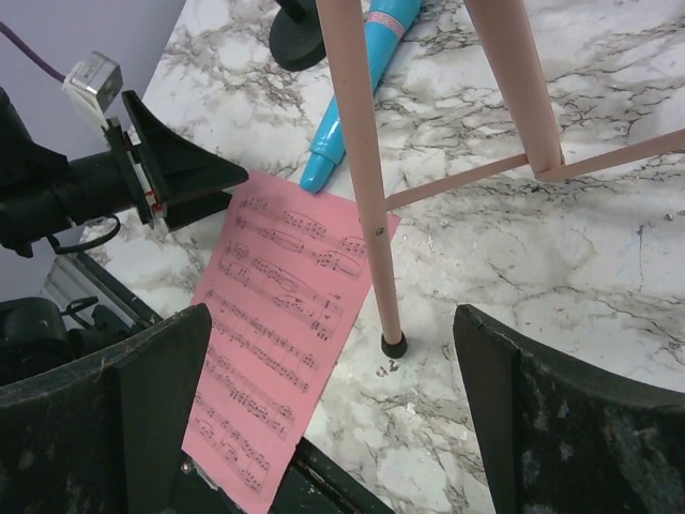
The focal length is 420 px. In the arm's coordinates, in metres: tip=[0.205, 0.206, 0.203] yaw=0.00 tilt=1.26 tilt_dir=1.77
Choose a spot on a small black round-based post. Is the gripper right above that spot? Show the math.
Small black round-based post: at (295, 40)
Where the gripper would land: (480, 359)
Offset right in the image ≈ -0.157 m
Offset up in the image ≈ 0.360 m
Image right, in the arm's axes = (cos(yaw), sin(yaw)) = (cos(0.00), sin(0.00)) = (1.000, 0.000)
Image up, in the arm's axes = (-sin(yaw), cos(yaw)) = (0.000, 1.000)
Move = offset right · image right + offset up · image up = -0.157 · (1.000, 0.000) + 0.360 · (0.000, 1.000) = (-0.157, 0.360) m
Goal = tip + move = (0.205, 0.206) + (-0.157, 0.360) = (0.048, 0.566) m
Distance to move = √((-0.157)² + 0.360²) = 0.393 m
Lined up (within 0.02 m)? 0.393 ≥ 0.02, so no
